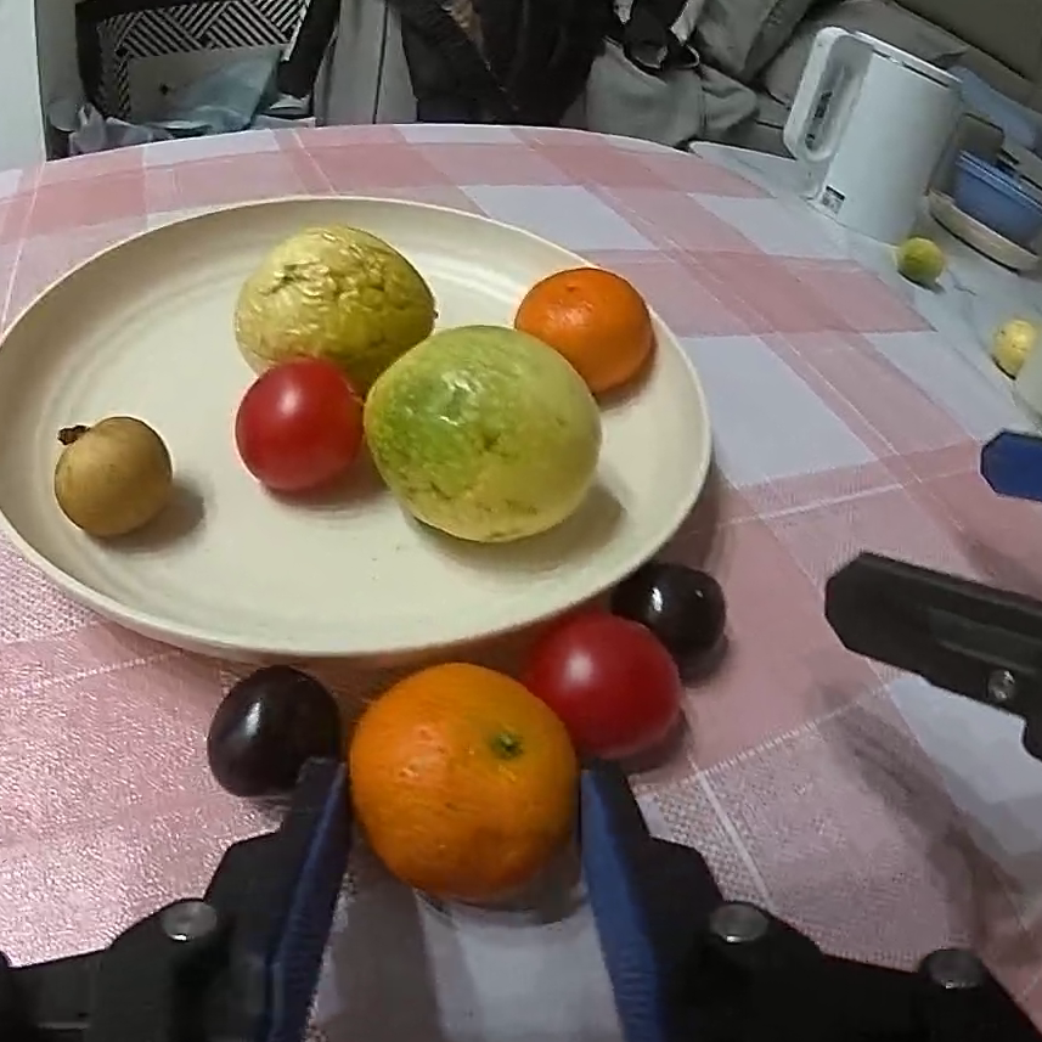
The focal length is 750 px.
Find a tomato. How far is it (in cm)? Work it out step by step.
Location: (298, 423)
Endpoints: (298, 360), (298, 491)
Apparent size = 491 - 360 = 131 px
Real size ≈ 3.1 cm
Distance = focal length · real size / apparent size = 750 · 3.1 / 131 = 17.7 cm
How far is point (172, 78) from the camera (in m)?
1.356
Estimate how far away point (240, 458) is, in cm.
17.6
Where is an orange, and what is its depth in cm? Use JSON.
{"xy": [460, 764], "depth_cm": 11.3}
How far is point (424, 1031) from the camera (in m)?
0.113
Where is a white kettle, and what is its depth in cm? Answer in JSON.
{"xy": [872, 116], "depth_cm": 58.7}
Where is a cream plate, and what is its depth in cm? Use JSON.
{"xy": [243, 572], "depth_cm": 16.6}
